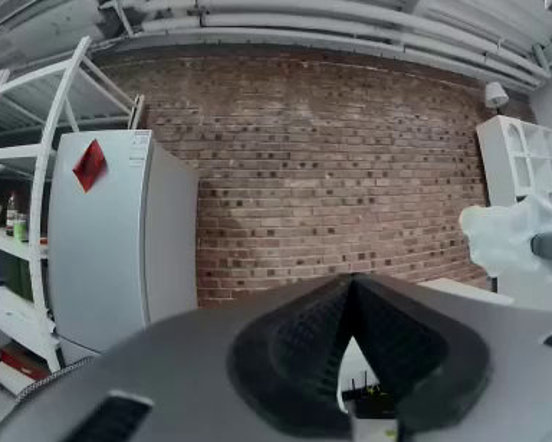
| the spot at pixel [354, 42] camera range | 115 cm |
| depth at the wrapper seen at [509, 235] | 15 cm |
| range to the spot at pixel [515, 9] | 52 cm |
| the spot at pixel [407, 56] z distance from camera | 123 cm |
